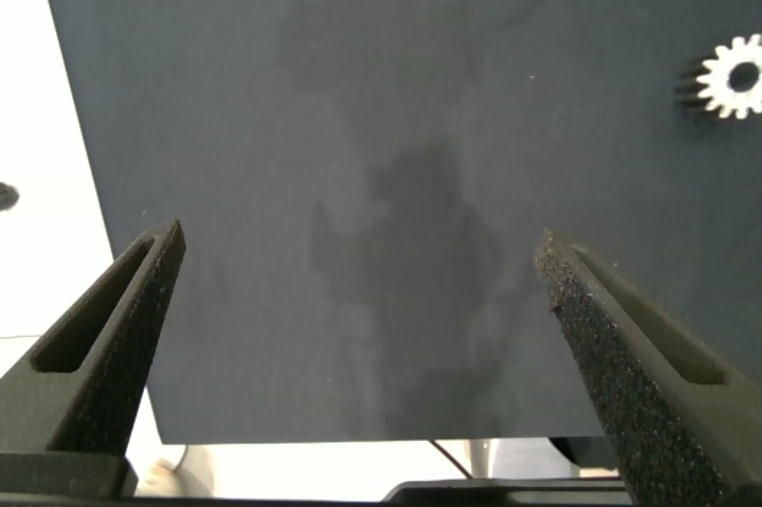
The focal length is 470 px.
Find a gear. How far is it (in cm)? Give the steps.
Pixel: (739, 81)
Edges: (738, 36), (738, 118)
Apparent size = 118 - 36 = 82 px
Physical size ≈ 4.3 cm
Distance = focal length * physical size / apparent size = 470 * 4.3 / 82 = 24.6 cm
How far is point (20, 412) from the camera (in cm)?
6.9
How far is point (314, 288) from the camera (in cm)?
35.3
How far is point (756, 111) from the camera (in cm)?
27.2
